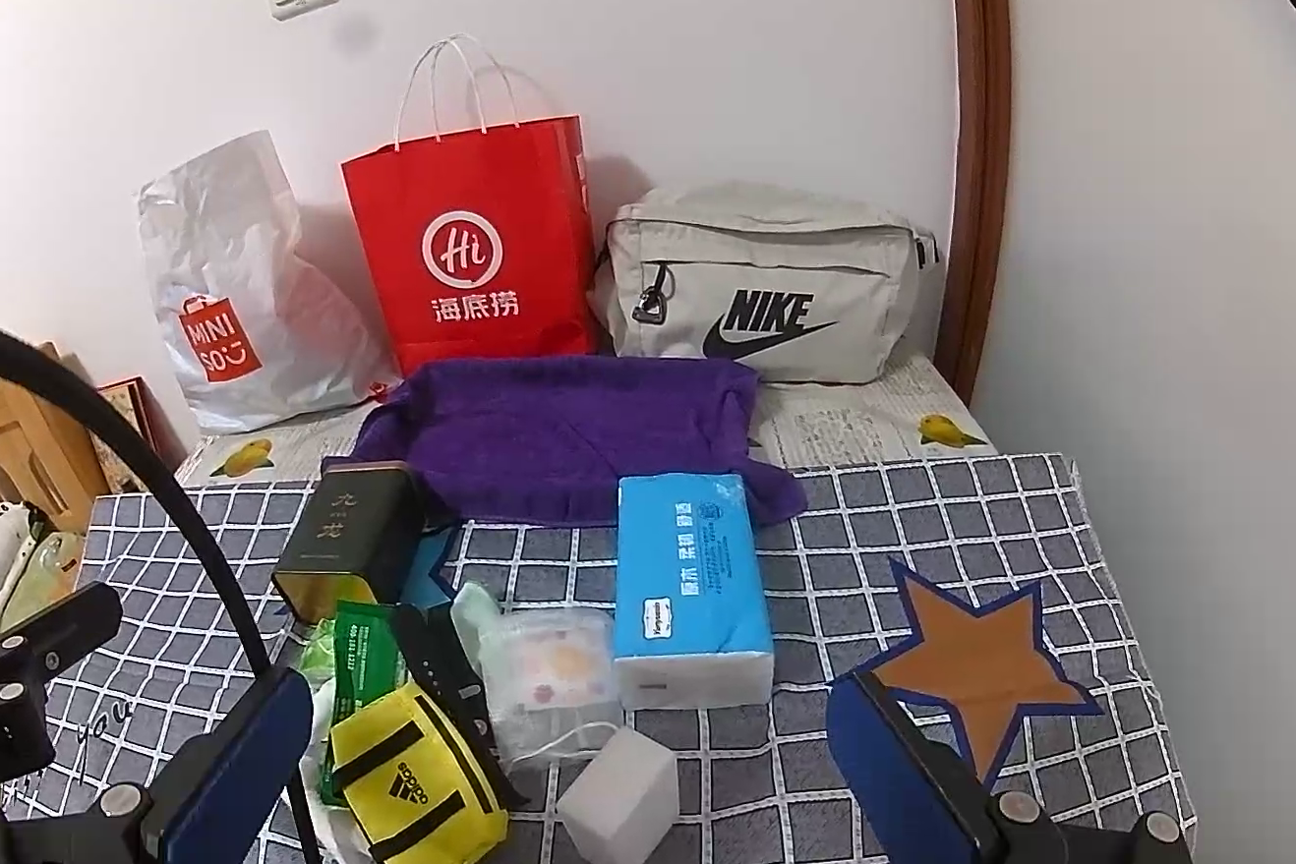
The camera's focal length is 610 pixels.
How broad is the blue tissue pack? Answer: My estimate is 84 mm.
How far does the purple cloth located at (516, 440) lie from the point of view of this shot? Answer: The camera is 568 mm from the purple cloth located at (516, 440).
